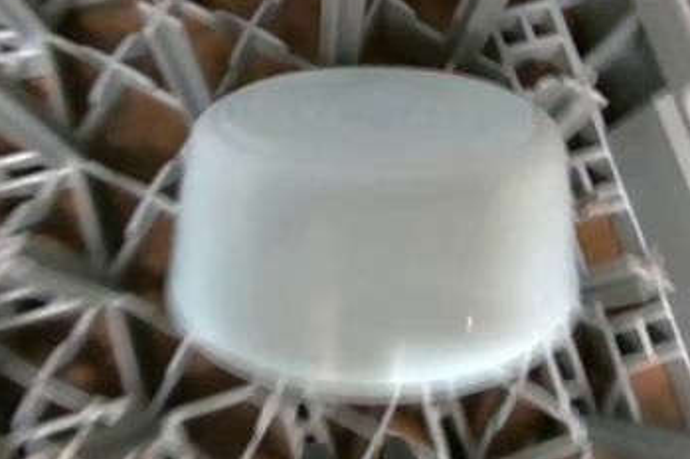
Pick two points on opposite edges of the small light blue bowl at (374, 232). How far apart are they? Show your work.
True size ≈ 10.1 cm
Edge pixels: (176, 225), (576, 242)
Size in pixels = √((576 − 176)² + (242 − 225)²) = 400 px
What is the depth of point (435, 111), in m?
0.168
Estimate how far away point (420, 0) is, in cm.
26.7
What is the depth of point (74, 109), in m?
0.250
